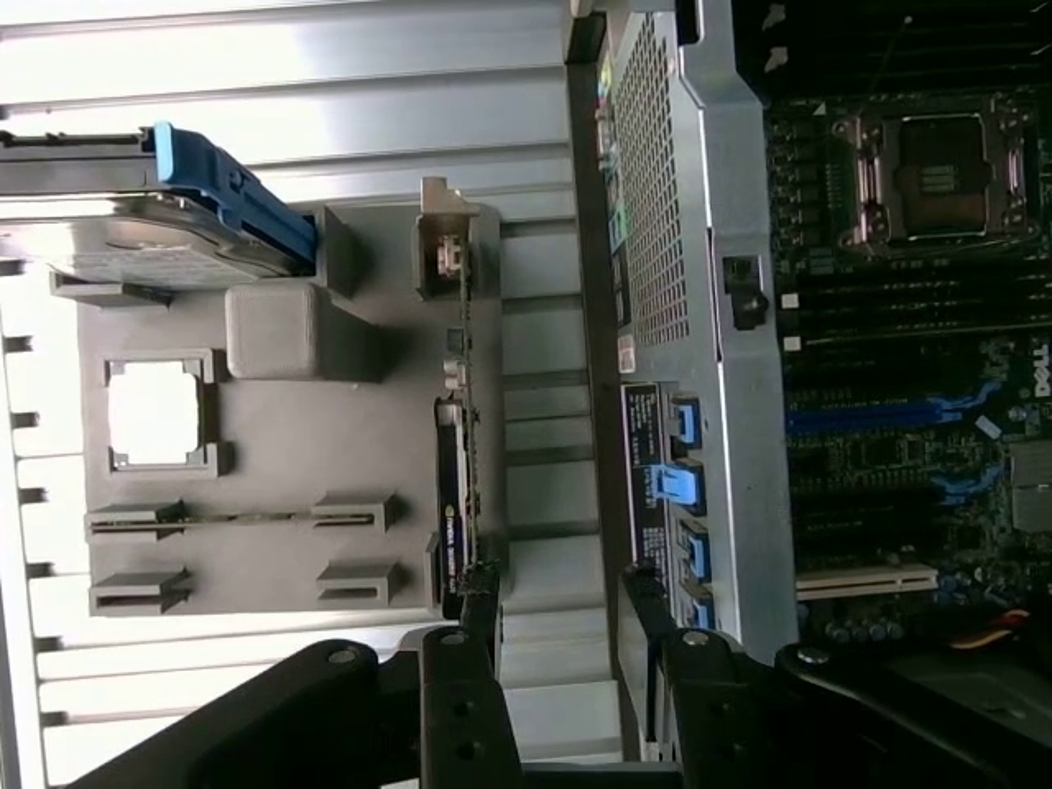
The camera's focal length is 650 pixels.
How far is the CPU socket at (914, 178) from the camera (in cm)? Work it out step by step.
Actual span ~ 8.6 cm
Endpoints: (855, 184), (1025, 167)
Span in pixels = sqrt((1025 - 855)**2 + (184 - 167)**2) = 171 px
Depth = focal length * actual span / span in pixels = 650 * 8.6 / 171 = 32.7 cm
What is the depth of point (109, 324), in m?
0.330
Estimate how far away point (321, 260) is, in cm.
29.4
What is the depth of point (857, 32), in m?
0.314
